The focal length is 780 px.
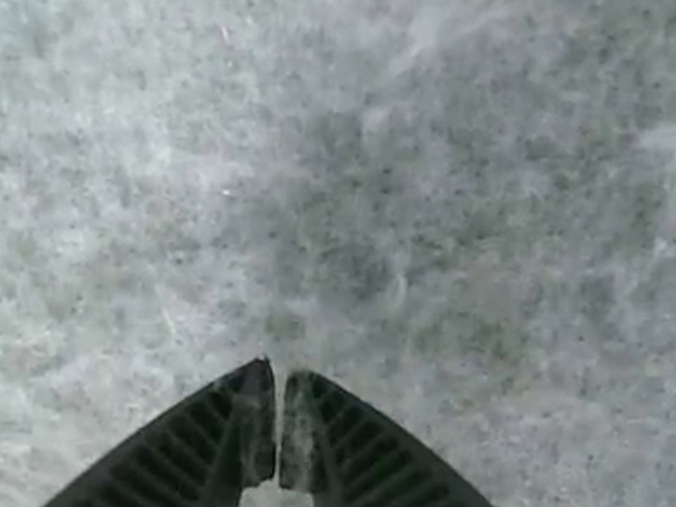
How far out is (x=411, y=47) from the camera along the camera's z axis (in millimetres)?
117

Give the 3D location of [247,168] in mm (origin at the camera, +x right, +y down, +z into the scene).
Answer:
(-14, -13, 122)

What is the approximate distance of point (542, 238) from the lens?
0.124 meters

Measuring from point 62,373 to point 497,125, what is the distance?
81 mm

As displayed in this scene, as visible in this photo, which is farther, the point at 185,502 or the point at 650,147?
the point at 650,147

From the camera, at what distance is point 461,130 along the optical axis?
12.0 centimetres

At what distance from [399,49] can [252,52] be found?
22mm

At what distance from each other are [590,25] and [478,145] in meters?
0.023

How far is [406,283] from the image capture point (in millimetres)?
125

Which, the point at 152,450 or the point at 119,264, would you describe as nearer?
the point at 152,450

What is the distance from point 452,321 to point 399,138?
0.031 m

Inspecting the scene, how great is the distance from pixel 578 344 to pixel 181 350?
0.064 m

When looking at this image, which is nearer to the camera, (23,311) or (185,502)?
(185,502)

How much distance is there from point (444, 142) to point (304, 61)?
0.080ft

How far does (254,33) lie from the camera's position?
11.7cm

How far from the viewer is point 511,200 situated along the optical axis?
122mm

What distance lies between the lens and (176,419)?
0.357 feet

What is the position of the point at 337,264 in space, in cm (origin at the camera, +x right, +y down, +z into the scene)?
(0.0, 0.2, 12.4)

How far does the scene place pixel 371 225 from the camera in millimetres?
123

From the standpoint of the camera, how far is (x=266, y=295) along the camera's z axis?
0.126m

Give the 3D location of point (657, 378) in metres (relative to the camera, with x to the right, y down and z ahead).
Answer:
(0.052, 0.020, 0.129)
